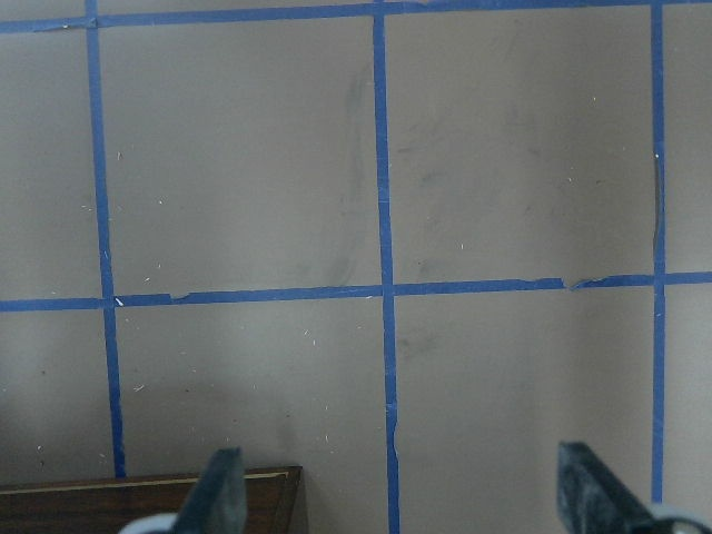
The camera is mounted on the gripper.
How far is the spot at pixel (x=422, y=20) from where the picture was taken (centimetres)? Number only.
43

How far is the spot at pixel (x=666, y=432) from where the picture was taken (centimetres)? Number only.
46

How far is the spot at pixel (x=58, y=347) from where the picture was taken (centimetres)? Number only.
45

How far is the spot at pixel (x=601, y=414) from where the picture was taken (centimetres)? Number only.
46

